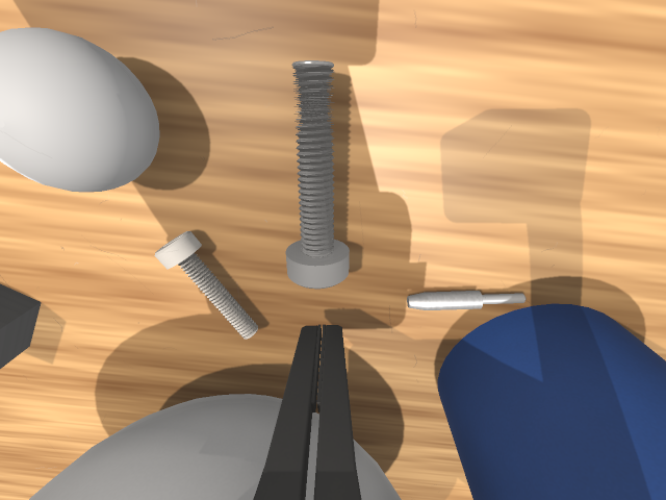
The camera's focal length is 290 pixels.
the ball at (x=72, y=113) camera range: 6.6 cm.
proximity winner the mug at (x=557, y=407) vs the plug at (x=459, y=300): The mug.
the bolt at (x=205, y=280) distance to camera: 11.5 cm.
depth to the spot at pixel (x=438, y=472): 18.5 cm.
